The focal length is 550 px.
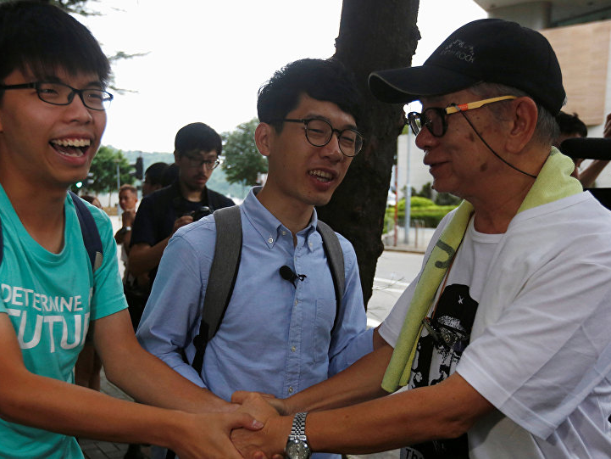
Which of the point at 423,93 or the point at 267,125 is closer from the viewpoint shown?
the point at 423,93

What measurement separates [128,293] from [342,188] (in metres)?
2.21

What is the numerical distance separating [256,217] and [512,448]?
118 cm

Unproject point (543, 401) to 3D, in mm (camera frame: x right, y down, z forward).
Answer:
(599, 435, 1451)

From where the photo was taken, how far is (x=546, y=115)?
69.6 inches

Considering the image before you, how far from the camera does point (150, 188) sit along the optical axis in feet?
19.4

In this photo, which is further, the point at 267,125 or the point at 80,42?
the point at 267,125

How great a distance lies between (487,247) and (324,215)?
1.50m

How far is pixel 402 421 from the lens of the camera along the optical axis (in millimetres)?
1580

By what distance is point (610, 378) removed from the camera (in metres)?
1.61

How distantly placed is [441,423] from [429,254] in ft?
2.21

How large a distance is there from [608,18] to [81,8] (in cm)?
3040

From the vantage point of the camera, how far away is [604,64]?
100ft

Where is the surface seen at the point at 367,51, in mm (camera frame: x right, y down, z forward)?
(340, -989, 3104)

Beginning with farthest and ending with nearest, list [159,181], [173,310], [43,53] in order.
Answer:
[159,181] → [173,310] → [43,53]

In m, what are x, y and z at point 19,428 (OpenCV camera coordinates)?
(-0.81, 0.56, 1.50)

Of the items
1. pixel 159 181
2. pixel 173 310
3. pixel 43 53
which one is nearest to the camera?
pixel 43 53

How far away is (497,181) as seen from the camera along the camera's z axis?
1.77m

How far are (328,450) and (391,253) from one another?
2123cm

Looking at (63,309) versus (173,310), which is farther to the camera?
(173,310)

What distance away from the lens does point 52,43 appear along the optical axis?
61.7 inches

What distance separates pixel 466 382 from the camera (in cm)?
152

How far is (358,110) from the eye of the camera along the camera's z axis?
2334 mm
